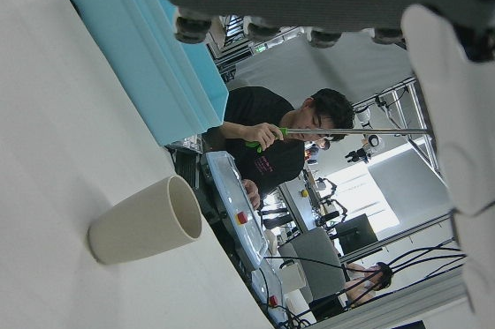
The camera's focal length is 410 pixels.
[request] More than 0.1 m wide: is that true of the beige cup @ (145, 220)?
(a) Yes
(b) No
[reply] (b)
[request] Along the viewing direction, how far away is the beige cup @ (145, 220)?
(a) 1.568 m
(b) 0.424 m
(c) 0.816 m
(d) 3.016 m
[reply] (b)
